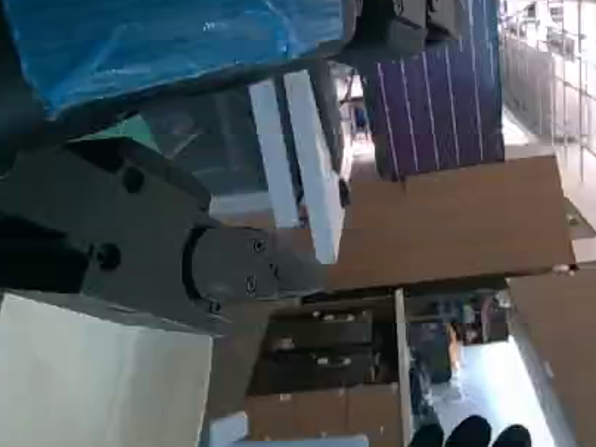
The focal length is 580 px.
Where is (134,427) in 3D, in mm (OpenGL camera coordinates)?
(-116, -146, -440)

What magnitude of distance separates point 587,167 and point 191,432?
461.4cm

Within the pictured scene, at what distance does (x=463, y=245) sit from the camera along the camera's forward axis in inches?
131.16

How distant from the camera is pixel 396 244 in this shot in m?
3.439

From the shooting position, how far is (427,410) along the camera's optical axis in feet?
8.782

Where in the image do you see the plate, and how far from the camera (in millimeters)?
(55, 419), 364 millimeters

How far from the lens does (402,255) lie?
3.410 metres

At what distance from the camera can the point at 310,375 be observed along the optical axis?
2.832 metres

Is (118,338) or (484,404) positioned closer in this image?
(118,338)

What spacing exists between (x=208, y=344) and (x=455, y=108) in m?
1.126

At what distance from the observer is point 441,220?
340.3cm

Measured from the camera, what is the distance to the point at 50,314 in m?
0.366

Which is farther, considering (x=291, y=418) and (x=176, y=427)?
(x=291, y=418)

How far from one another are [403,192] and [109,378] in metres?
3.191

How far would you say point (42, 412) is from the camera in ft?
1.159

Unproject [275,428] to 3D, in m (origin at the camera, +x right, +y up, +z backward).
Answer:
(-0.087, -0.840, -2.457)

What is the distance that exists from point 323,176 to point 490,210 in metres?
2.145

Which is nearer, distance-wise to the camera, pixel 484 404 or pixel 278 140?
pixel 278 140
